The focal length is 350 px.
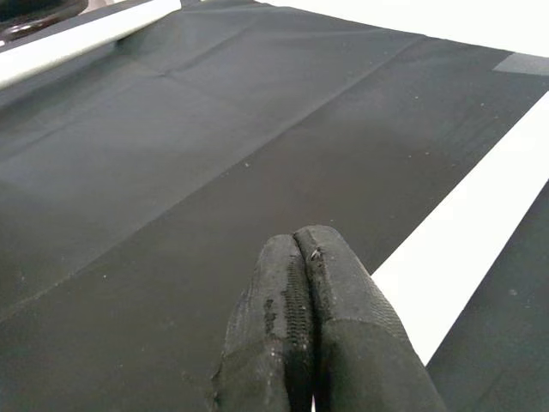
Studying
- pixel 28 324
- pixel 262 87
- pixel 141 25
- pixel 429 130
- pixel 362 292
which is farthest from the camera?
pixel 141 25

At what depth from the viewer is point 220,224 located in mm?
270

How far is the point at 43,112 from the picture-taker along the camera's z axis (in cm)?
42.1

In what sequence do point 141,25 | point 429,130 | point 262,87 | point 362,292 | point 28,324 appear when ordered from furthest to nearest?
point 141,25 > point 262,87 > point 429,130 > point 28,324 > point 362,292

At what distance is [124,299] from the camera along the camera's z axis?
232mm

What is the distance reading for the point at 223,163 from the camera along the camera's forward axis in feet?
1.048

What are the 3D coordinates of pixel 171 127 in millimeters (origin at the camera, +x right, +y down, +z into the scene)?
(-111, -83, 370)

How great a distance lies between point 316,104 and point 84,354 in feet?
0.969

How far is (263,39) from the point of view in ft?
1.570

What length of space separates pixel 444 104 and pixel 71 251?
34.6cm

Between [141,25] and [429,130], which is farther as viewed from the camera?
[141,25]

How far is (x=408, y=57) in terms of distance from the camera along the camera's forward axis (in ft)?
1.296

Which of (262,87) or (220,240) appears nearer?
(220,240)

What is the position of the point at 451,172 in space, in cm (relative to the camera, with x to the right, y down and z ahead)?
(13.2, -2.4, 26.2)

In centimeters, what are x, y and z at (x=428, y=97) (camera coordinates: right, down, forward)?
(14.9, -10.6, 34.1)

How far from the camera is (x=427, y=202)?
0.805ft

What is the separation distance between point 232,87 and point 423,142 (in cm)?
22.8

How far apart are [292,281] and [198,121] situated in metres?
0.331

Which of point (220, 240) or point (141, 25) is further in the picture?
point (141, 25)

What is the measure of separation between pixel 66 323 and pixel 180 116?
0.237 meters

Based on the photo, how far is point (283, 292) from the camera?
0.221ft

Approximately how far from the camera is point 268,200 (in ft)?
0.920

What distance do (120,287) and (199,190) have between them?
0.099 meters
